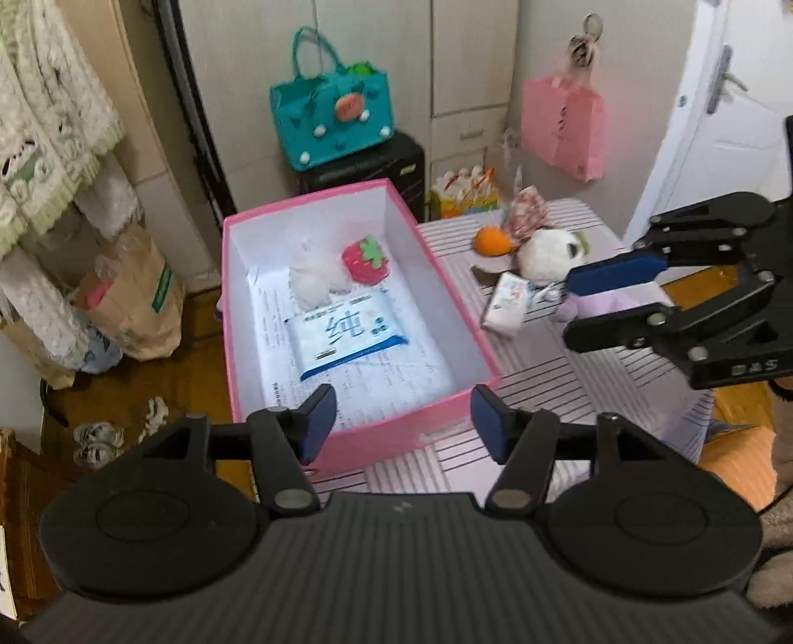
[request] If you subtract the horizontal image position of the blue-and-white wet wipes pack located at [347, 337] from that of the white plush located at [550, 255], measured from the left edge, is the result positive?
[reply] yes
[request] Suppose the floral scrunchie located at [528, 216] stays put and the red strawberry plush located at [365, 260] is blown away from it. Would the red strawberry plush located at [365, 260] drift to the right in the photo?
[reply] no
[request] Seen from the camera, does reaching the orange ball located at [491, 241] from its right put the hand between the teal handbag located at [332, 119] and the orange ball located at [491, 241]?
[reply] no
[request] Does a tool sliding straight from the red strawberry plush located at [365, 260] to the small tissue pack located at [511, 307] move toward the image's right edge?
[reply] yes
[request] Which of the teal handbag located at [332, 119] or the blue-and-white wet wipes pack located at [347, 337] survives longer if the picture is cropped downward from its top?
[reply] the blue-and-white wet wipes pack
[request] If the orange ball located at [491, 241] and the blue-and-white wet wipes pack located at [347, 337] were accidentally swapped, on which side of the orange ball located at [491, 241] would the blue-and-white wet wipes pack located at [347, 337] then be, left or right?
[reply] right
